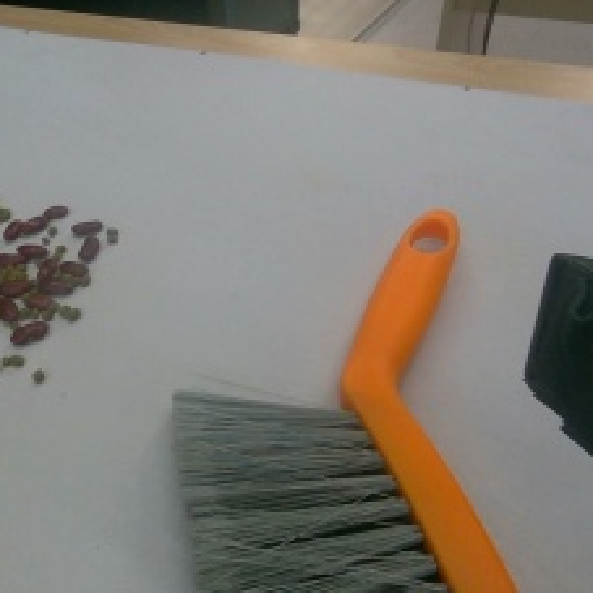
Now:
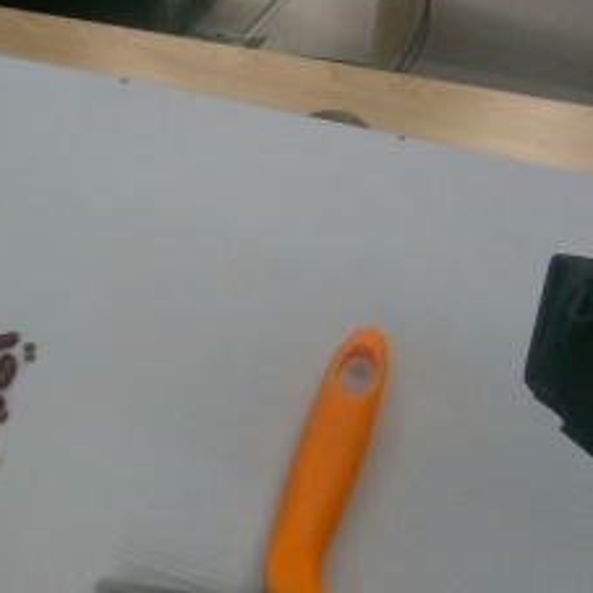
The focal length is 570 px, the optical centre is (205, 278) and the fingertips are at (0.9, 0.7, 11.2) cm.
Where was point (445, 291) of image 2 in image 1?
[514, 193]
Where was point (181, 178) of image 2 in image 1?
[256, 118]
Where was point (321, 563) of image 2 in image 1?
[401, 379]
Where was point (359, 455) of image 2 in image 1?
[434, 301]
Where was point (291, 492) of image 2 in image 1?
[367, 325]
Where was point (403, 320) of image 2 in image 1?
[474, 212]
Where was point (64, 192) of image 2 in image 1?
[146, 127]
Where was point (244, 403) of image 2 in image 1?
[317, 272]
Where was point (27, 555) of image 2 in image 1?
[106, 383]
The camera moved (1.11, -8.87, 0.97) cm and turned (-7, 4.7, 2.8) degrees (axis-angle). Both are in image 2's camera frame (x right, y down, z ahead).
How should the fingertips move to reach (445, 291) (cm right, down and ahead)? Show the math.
Same point in image 1: (514, 193)
Lens distortion: small
Corrected for the turn = (514, 193) rotated by (7, -4.7, -2.8) degrees = (457, 111)
Shift in y = 111 - 291 = -180 px
Pixels from centre = 111 - 278 = -167 px
Depth = (focal length * move down - pixels from centre * move ahead) / shift = (570 * (-8.87) - (-167) * 0.97) / (-180) = (-5055.9 - (-161.99)) / (-180) = -4893.91 / (-180) = 27.2 cm
Right of the camera = (x - centre x) * depth / focal length = (445 - 205) * 27.2 / 570 = 11.5 cm
Down from the camera = (y - centre y) * depth / focal length = (291 - 278) * 27.2 / 570 = 0.6 cm
From the fingertips = (right, down, depth) - fingertips = (11.5, 0.6, 27.2) - (0.9, 0.7, 11.2) = (10.6, -0.1, 16.0) cm
Would the fingertips close on that exact spot? no
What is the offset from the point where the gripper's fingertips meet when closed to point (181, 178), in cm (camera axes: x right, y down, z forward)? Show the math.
Same point in image 1: (256, 118)
Lens distortion: small
Corrected for the turn = (256, 118) rotated by (7, -4.7, -2.8) degrees = (200, 39)
Shift in y = 39 - 178 = -139 px
Pixels from centre = 39 - 278 = -239 px
Depth = (focal length * move down - pixels from centre * move ahead) / shift = (570 * (-8.87) - (-239) * 0.97) / (-139) = (-5055.9 - (-231.83)) / (-139) = -4824.07 / (-139) = 34.7 cm
Right of the camera = (x - centre x) * depth / focal length = (181 - 205) * 34.7 / 570 = -1.5 cm
Down from the camera = (y - centre y) * depth / focal length = (178 - 278) * 34.7 / 570 = -6.1 cm
From the fingertips = (right, down, depth) - fingertips = (-1.5, -6.1, 34.7) - (0.9, 0.7, 11.2) = (-2.4, -6.8, 23.5) cm
Would the fingertips close on that exact spot? no
